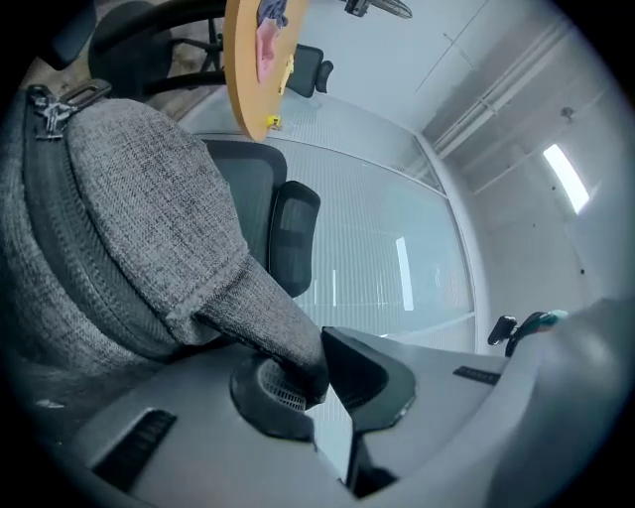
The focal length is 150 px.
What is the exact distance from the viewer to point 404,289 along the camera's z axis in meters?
0.695

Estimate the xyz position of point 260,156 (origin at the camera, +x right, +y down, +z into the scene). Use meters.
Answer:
(-0.151, -0.250, 0.336)

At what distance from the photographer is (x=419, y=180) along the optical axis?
3.450 feet

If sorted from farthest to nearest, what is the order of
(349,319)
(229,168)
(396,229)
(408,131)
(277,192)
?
(408,131)
(396,229)
(349,319)
(277,192)
(229,168)

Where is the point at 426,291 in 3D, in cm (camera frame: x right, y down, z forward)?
(61.6, 22.4, 73.6)

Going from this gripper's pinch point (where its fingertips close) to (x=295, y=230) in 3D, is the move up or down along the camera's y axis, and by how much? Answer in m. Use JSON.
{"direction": "up", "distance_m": 0.117}

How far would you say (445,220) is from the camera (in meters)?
1.015

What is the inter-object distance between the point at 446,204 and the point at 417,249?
0.797 metres

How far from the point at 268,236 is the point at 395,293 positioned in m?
0.630

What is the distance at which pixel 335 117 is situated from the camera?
3.287 feet

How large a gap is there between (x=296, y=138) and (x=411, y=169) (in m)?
0.977

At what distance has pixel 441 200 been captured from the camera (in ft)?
3.547

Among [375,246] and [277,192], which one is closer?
[277,192]

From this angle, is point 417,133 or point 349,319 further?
point 417,133

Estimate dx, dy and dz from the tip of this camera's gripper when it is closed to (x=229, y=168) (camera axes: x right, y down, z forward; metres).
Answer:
(-0.219, -0.254, 0.188)

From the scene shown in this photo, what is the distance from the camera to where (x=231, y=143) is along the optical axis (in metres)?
0.272

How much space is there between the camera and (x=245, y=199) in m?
0.344

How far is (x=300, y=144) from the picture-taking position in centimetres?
77.6

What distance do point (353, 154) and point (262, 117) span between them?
0.643 metres

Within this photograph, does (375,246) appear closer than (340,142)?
Yes

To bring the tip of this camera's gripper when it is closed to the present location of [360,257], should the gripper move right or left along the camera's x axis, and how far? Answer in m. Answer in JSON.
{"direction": "right", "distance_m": 0.185}

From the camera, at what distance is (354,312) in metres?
0.590

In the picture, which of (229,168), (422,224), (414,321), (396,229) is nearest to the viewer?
(229,168)

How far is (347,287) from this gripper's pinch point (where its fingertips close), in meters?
0.524

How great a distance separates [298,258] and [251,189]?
0.239m

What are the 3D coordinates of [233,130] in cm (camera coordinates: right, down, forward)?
(-50.0, -72.0, 66.6)

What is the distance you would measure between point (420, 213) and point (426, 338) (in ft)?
2.618
